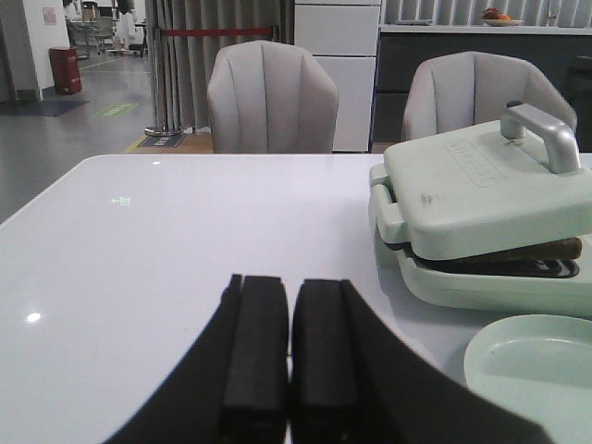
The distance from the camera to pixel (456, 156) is 19.5 in.
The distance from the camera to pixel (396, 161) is 21.2 in.
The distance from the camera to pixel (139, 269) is 19.6 in.
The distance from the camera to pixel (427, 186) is 17.6 in.
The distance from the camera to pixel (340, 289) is 4.3 in.
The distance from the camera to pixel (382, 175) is 21.3 in.
